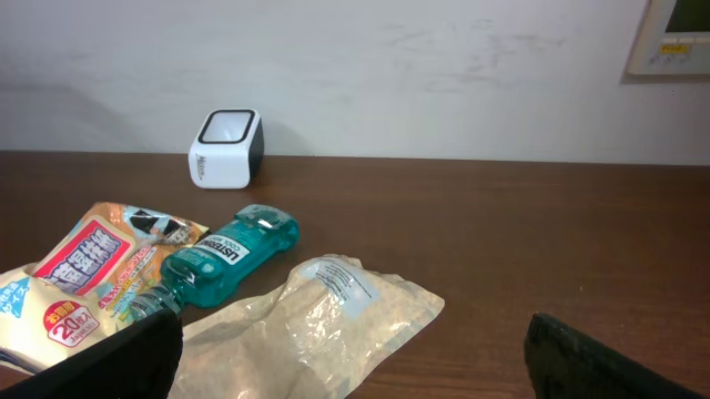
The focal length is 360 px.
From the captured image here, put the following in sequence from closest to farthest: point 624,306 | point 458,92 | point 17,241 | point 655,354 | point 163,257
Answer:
1. point 655,354
2. point 624,306
3. point 163,257
4. point 17,241
5. point 458,92

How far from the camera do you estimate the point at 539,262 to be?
377 millimetres

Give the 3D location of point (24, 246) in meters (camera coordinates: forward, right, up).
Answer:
(0.425, -0.390, -0.058)

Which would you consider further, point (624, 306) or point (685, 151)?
point (685, 151)

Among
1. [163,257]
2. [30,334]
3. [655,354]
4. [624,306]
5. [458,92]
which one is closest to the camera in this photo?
[30,334]

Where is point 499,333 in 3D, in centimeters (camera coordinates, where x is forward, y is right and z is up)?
(30.1, 12.4, -11.3)

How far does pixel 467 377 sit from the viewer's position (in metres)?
0.266

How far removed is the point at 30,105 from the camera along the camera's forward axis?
65.9 cm

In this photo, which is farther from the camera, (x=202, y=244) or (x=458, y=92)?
(x=458, y=92)

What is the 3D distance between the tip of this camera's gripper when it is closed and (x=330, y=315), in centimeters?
18.9

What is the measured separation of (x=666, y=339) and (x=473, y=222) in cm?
20.7

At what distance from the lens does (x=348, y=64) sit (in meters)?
0.556

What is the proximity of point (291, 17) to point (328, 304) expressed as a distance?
1.431 ft

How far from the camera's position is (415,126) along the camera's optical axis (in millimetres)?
593

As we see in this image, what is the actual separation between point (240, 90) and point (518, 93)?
44.3 cm

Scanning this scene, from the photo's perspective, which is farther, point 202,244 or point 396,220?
point 396,220

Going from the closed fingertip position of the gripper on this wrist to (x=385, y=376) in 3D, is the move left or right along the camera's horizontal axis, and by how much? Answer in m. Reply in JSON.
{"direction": "right", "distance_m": 0.025}

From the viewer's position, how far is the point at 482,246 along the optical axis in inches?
15.92

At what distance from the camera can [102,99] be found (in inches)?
25.02

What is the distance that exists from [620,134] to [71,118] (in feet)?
3.120

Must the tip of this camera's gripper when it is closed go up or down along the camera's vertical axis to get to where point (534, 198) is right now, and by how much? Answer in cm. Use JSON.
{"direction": "up", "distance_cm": 3.4}

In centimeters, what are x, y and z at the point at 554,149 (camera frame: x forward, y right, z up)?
(58.4, 33.0, 8.0)

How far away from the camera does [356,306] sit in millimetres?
277

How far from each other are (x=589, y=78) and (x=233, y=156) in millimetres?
529

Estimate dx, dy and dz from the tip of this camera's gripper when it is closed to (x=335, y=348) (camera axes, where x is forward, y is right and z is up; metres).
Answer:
(0.164, -0.011, -0.074)

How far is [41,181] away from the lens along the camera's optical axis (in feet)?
1.922

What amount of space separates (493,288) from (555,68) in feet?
1.203
